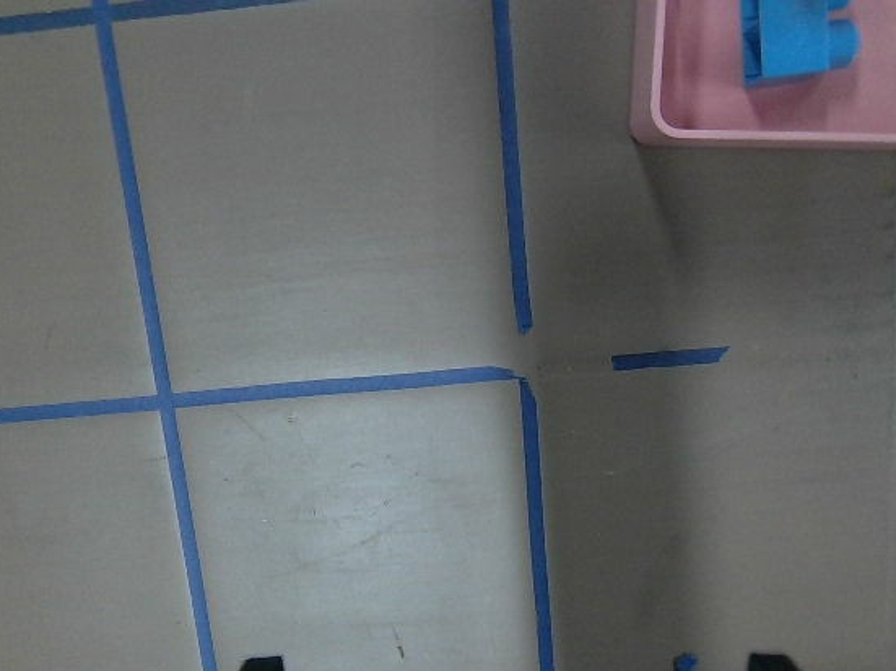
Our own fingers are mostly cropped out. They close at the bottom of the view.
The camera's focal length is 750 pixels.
To touch the blue block, the robot must shift its gripper 17.1 centimeters right, 22.8 centimeters up and 28.2 centimeters forward.
